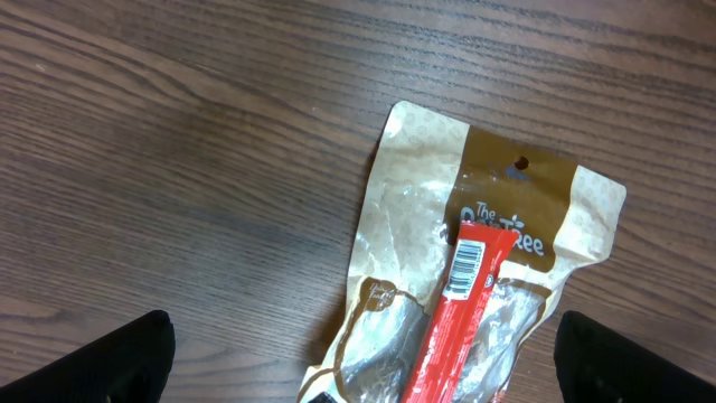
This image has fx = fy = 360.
At what distance from the camera does the spot at pixel (543,298) appear? (in cm) A rough figure will do.
=> 22
What distance separates the spot at pixel (619,311) from the camera? (in cm) A rough figure will do.
=> 25
What's the depth to the spot at pixel (615,137)? (in cm) A rough figure will do.
=> 21
Looking at this photo, what's the depth of the spot at pixel (175,256)? (in cm) A rough figure will do.
=> 21
Which sits closer to the camera, the spot at pixel (48,381) or the spot at pixel (347,120), in this frame?
=> spot at pixel (48,381)
Can you tell how far the spot at pixel (495,262) is from the camera? (in cm) A rough figure will do.
=> 19
